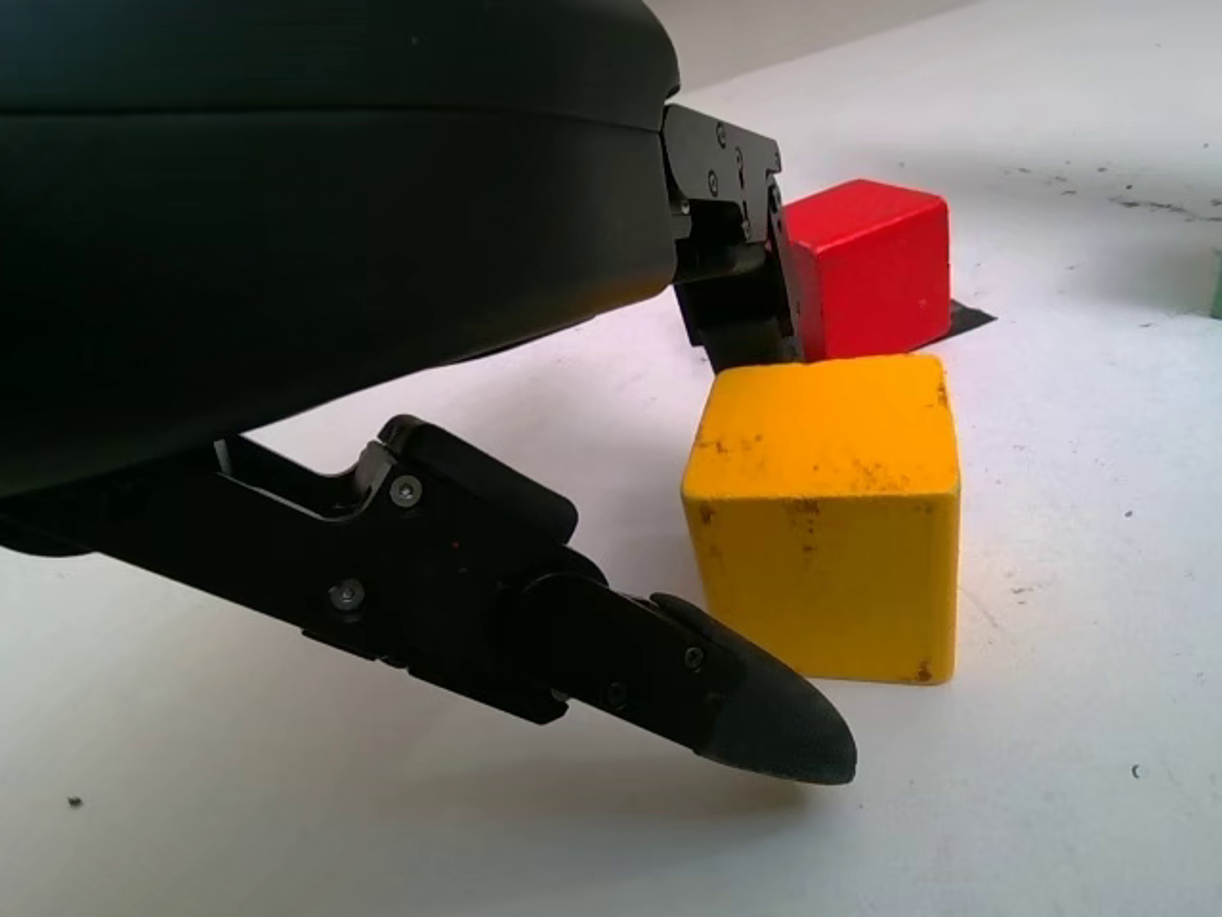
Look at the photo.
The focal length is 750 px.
[request] Treating the picture as a map oriented with north at the top, which is further south: the yellow cube-shaped block at x=821, y=482 or the red block at x=871, y=243?
[reply] the yellow cube-shaped block
[request] If the red block at x=871, y=243 were perfectly sharp in this shot, would any blur on the yellow cube-shaped block at x=821, y=482 come from it being behind the focus or in front of the focus?
[reply] in front of the focus
[request] Sorting by position in the frame with the lowest in the image listed first, which of the yellow cube-shaped block at x=821, y=482 or the red block at x=871, y=243 comes first?
[reply] the yellow cube-shaped block
[request] If the camera wanted to lean toward the yellow cube-shaped block at x=821, y=482, which way would it lean, left or right?
[reply] right
